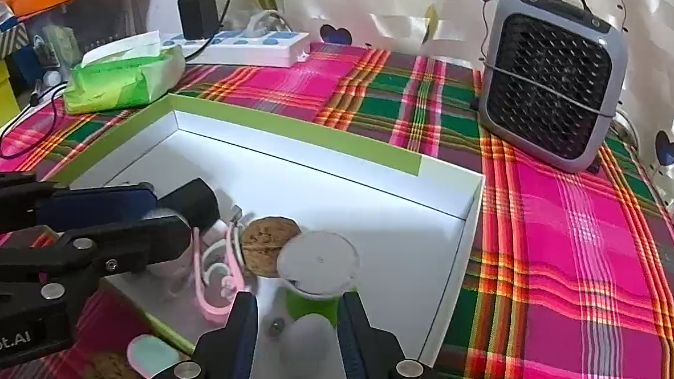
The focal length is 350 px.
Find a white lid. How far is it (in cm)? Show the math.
Position in the image: (316, 263)
Opposite edges: (277, 265), (359, 265)
Span in the image = 359 − 277 = 82 px
Real span ≈ 3.2 cm
Distance from the camera = focal length × real span / span in the image = 350 × 3.2 / 82 = 13.7 cm
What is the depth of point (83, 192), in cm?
13.6
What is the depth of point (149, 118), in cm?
25.4
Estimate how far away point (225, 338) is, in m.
0.09
